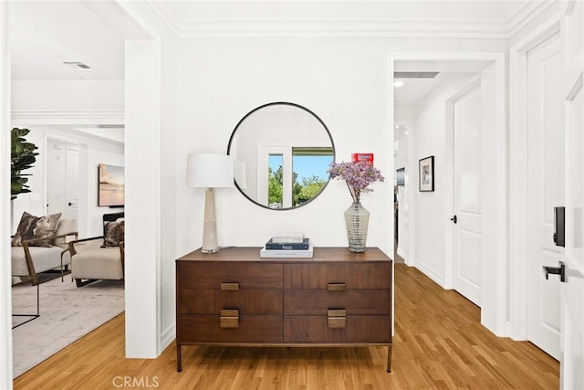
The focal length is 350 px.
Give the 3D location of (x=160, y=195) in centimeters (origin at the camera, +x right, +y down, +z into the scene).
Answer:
(-93, 1, 244)

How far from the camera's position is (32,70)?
404 centimetres

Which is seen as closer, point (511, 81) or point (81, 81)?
point (511, 81)

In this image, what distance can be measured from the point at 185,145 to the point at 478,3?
2.52 metres

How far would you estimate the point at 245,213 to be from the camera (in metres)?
2.78

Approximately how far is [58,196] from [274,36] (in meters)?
6.56

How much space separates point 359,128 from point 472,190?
1.72 metres

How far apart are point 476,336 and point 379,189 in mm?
1407

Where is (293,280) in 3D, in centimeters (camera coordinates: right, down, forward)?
(1, 55, 222)

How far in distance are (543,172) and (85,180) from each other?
833cm

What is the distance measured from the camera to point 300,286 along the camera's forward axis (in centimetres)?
222

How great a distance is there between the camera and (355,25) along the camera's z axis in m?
2.70

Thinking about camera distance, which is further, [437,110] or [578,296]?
[437,110]

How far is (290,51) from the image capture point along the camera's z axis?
276 cm

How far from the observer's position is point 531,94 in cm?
261

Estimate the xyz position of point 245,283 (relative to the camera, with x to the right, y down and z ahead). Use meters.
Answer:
(-0.30, 0.57, 2.23)

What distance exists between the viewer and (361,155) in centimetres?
273

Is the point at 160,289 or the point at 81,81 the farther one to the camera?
the point at 81,81

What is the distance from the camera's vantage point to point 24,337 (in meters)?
2.77

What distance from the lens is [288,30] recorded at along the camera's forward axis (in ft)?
8.94

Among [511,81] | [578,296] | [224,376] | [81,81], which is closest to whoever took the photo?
[578,296]

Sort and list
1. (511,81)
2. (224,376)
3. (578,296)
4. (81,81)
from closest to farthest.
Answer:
(578,296) < (224,376) < (511,81) < (81,81)

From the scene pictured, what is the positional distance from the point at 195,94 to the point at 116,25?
72 cm
